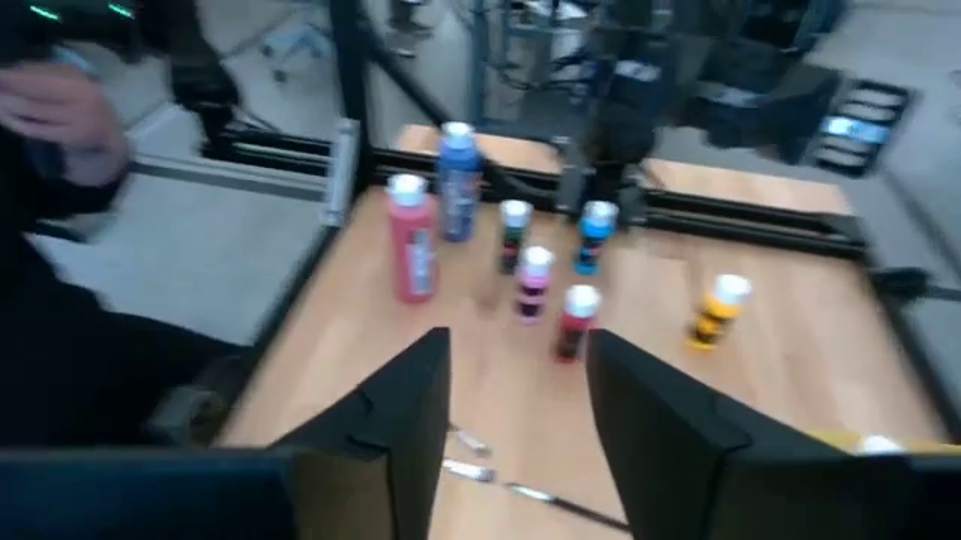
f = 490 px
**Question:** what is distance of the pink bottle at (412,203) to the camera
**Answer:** 49.8cm.

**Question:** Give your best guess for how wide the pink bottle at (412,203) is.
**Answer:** 4.3cm.

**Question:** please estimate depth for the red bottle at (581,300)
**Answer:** 48.1cm.

